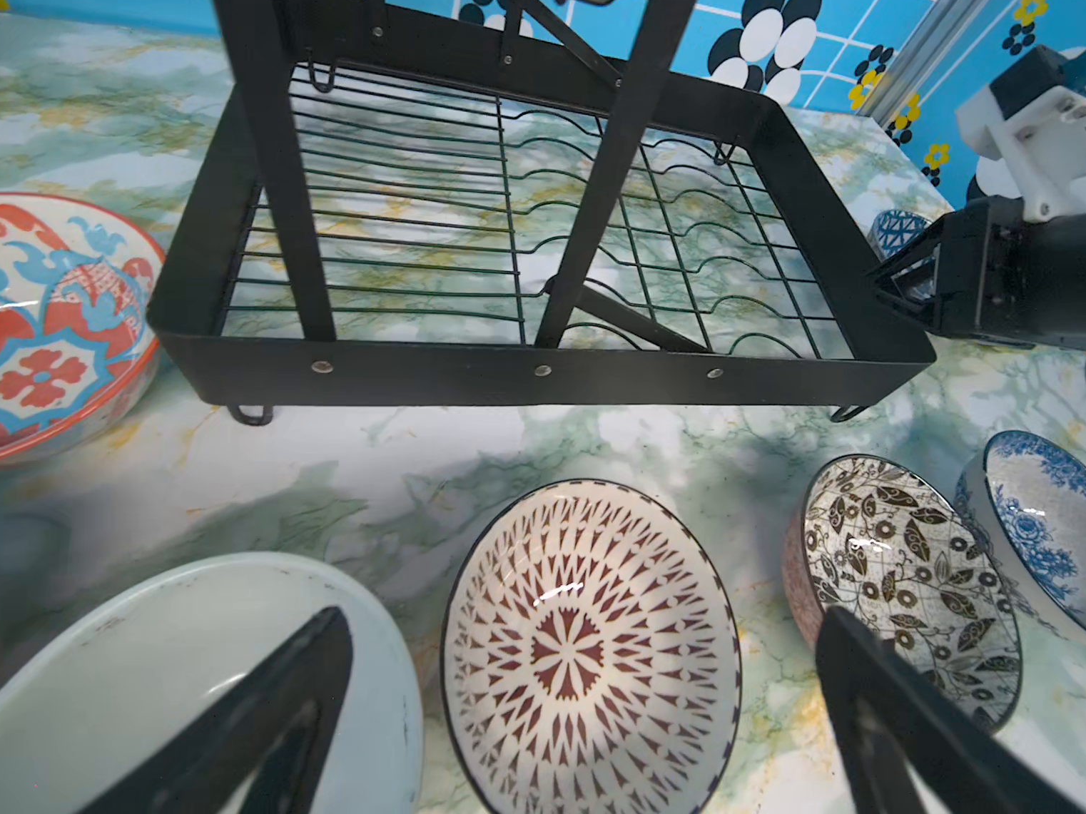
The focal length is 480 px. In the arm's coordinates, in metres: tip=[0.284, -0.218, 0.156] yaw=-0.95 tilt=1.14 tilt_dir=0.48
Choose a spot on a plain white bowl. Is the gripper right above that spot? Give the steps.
Plain white bowl: at (163, 662)
Going straight down, the gripper lands at: (480, 693)
Error right in the image ≈ -0.114 m
Error up in the image ≈ 0.007 m
Image right, in the arm's axes = (cos(yaw), sin(yaw)) = (cos(-0.95), sin(-0.95)) = (0.582, -0.813)
Image up, in the arm's axes = (-sin(yaw), cos(yaw)) = (0.813, 0.582)
Move = error right · image right + error up · image up = -0.114 · (0.582, -0.813) + 0.007 · (0.813, 0.582) = (-0.061, 0.097) m
Target = tip + move = (0.284, -0.218) + (-0.061, 0.097) = (0.223, -0.121) m
Distance to move = √((-0.061)² + 0.097²) = 0.115 m
Lined up (within 0.02 m)? 0.115 ≥ 0.02, so no
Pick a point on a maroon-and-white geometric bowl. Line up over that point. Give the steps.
Maroon-and-white geometric bowl: at (579, 707)
Going straight down, the gripper lands at: (480, 693)
Error right in the image ≈ 0.047 m
Error up in the image ≈ -0.003 m
Image right, in the arm's axes = (cos(yaw), sin(yaw)) = (cos(-0.95), sin(-0.95)) = (0.582, -0.813)
Image up, in the arm's axes = (-sin(yaw), cos(yaw)) = (0.813, 0.582)
Move = error right · image right + error up · image up = 0.047 · (0.582, -0.813) + (-0.003) · (0.813, 0.582) = (0.025, -0.040) m
Target = tip + move = (0.284, -0.218) + (0.025, -0.040) = (0.309, -0.258) m
Distance to move = √(0.025² + (-0.040)²) = 0.047 m
Already lined up (within 0.02 m)? 0.047 ≥ 0.02, so no
